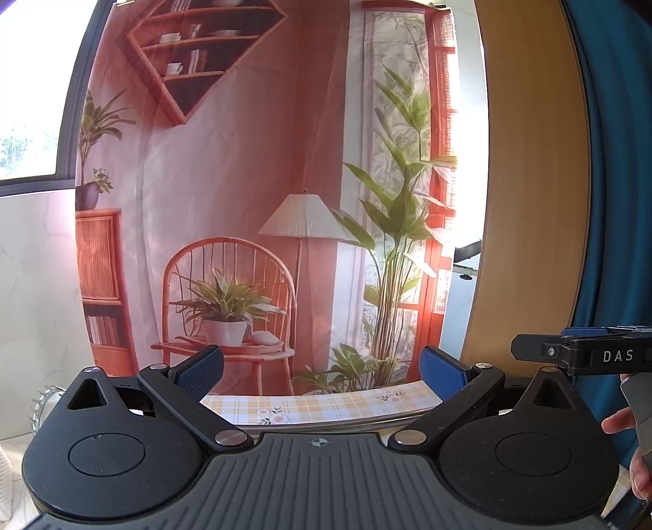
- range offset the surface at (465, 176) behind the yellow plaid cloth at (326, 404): 0.244 m.
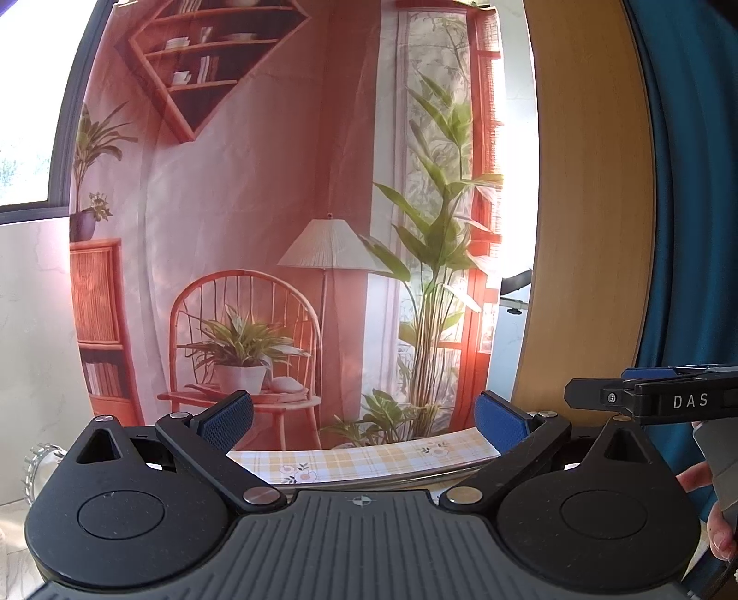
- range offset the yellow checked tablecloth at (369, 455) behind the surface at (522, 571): 0.590 m.
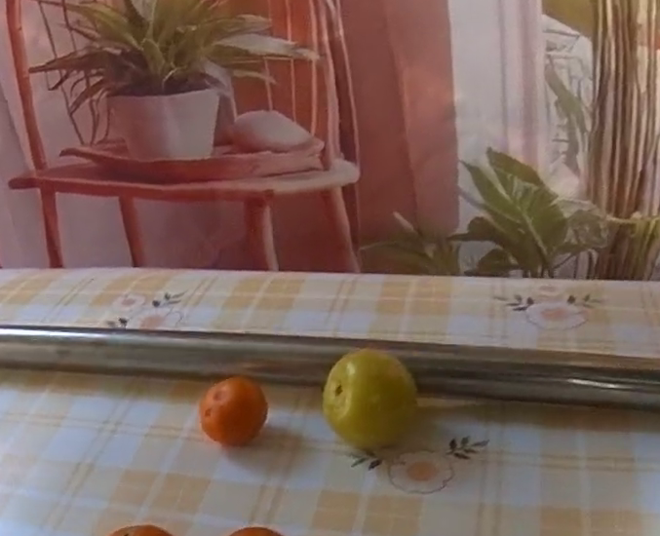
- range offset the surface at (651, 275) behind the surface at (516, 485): 0.408 m.
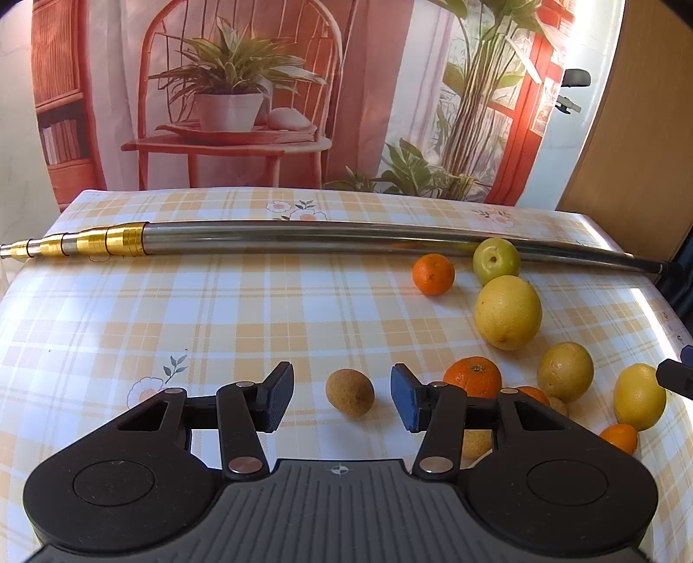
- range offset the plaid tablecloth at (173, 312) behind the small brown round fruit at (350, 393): 0.045 m.
